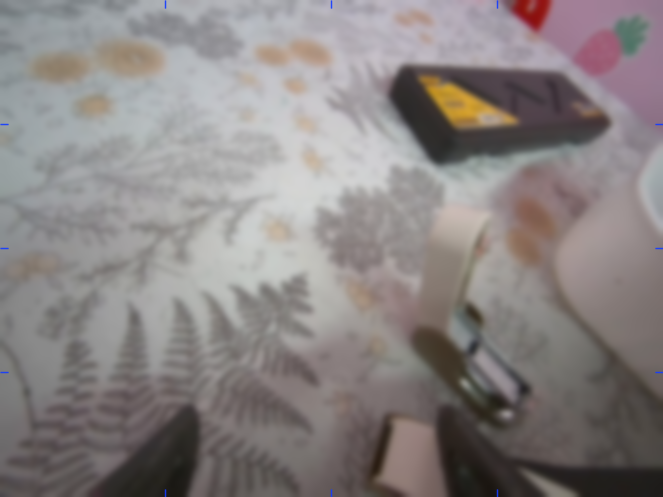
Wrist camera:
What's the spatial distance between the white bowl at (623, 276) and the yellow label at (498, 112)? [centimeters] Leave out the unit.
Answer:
15.5
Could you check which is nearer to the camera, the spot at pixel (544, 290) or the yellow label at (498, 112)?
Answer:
spot at pixel (544, 290)
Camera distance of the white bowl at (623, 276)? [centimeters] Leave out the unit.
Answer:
16.1
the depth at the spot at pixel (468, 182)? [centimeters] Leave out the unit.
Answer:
23.6
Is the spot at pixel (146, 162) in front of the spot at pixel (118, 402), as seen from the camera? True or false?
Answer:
false
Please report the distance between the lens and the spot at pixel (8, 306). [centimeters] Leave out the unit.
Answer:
10.7
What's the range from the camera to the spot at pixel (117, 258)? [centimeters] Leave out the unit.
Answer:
12.8
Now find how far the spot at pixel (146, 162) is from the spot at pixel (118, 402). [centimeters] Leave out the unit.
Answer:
11.8
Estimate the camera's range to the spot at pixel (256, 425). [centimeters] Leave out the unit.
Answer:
11.2
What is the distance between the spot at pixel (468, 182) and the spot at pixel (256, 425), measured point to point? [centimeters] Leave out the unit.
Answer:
22.4
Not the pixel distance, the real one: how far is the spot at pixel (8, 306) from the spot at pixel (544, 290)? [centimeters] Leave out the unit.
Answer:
29.5
